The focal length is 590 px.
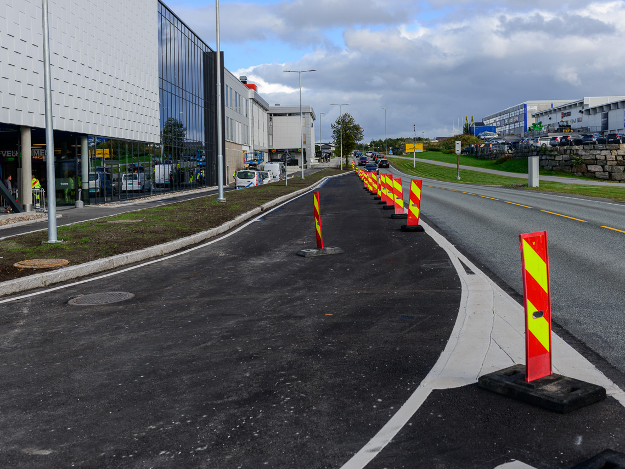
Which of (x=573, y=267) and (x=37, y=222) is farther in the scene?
(x=37, y=222)

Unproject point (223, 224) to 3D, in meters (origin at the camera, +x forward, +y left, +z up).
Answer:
(16.80, 2.55, 0.27)

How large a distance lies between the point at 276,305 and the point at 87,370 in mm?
2805

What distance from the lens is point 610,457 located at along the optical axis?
3.26 metres

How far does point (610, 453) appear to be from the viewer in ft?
10.8

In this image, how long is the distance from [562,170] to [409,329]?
53.2 m

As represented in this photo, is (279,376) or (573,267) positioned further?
(573,267)

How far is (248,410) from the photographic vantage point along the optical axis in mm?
4208

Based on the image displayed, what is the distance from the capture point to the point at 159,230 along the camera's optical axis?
15129 mm

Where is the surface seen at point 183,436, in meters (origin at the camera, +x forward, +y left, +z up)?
(3.83, 0.84, -1.31)

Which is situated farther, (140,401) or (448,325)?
(448,325)

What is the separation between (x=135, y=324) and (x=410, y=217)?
9.14 metres

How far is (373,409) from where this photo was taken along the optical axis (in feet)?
13.6

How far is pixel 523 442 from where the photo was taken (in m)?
3.59

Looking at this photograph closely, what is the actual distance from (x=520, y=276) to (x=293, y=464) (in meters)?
6.24

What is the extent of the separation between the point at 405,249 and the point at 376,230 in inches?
134

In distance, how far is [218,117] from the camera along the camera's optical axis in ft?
84.5

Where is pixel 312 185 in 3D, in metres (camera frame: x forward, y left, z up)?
(46.41, 0.00, 3.82)

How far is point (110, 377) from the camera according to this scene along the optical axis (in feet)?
16.5

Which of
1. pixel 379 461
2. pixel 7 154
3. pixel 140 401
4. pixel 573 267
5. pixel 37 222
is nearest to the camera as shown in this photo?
pixel 379 461

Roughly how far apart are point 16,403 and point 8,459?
985mm

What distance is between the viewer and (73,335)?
6.42 metres

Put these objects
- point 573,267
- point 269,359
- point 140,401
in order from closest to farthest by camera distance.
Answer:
1. point 140,401
2. point 269,359
3. point 573,267
